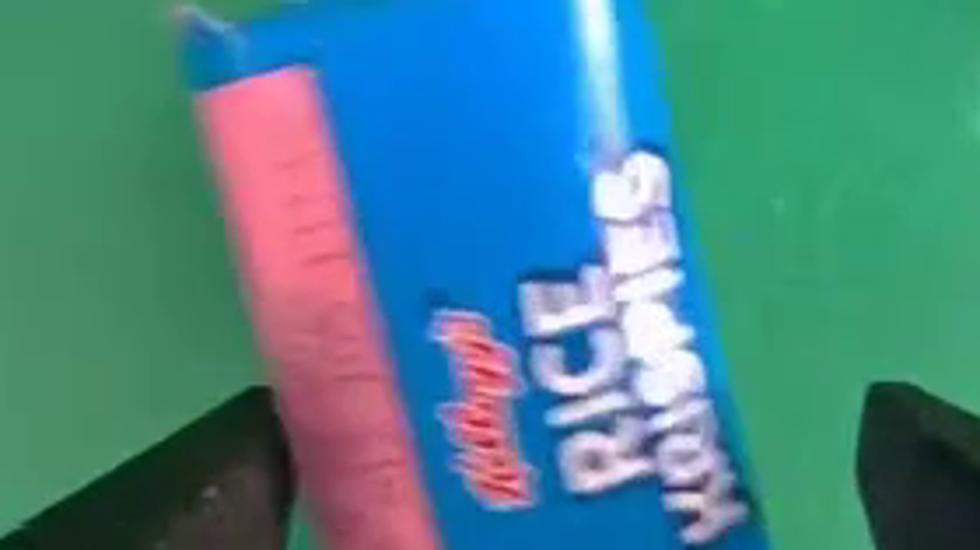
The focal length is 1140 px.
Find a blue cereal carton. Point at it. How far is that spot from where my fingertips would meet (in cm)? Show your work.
Where the fingertips would meet: at (608, 448), depth ≈ 10.9 cm
Blue cereal carton: at (428, 103), depth ≈ 8.9 cm
Forward = object depth − fingertip depth = 8.9 − 10.9 = -2.0 cm
Right of the fingertips ≈ -1.6 cm
Down from the fingertips ≈ -3.0 cm
Straight-line distance = √(forward² + right² + down²) = √((-2.0)² + (-1.6)² + (-3.0)²) = 3.9 cm
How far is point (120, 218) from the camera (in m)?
0.21
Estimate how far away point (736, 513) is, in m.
0.10
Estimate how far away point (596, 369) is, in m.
0.10
